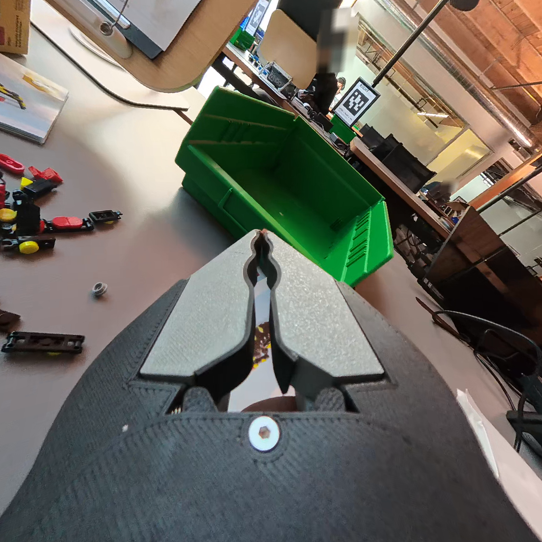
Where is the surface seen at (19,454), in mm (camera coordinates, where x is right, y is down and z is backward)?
(-96, 69, -99)

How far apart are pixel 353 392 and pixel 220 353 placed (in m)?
0.035

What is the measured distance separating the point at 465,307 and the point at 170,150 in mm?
612

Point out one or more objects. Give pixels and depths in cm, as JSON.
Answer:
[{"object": "open green bin", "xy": [288, 189], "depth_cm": 47.6}, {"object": "table", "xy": [122, 156], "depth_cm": 23.9}, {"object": "small grey stud", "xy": [99, 288], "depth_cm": 14.7}]

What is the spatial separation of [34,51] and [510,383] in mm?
872

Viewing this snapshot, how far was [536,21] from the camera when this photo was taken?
3502 mm

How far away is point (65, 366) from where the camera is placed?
122 mm

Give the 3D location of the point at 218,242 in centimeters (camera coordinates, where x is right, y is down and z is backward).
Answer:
(-5.2, -2.9, -25.2)

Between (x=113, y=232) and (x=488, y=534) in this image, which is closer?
(x=488, y=534)

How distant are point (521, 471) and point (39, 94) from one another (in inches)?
17.91

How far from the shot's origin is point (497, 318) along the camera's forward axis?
557 millimetres

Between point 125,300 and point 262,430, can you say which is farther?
point 125,300

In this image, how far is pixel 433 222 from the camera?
1.539 metres

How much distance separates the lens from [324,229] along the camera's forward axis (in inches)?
18.21

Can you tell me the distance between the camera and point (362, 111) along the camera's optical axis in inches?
79.35

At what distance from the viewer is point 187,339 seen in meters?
0.074

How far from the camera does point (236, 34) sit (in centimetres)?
153.6

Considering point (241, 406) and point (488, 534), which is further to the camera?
point (241, 406)
